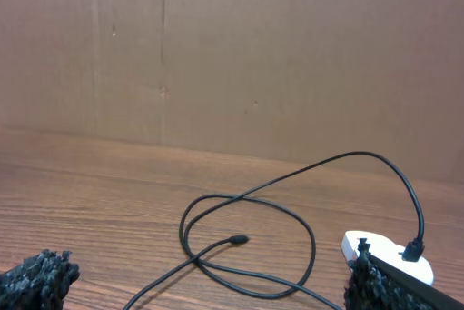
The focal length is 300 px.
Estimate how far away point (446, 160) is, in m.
0.586
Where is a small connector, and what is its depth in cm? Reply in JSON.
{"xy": [415, 247], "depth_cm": 28.3}
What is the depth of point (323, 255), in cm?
37.2
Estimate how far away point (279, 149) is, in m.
0.622
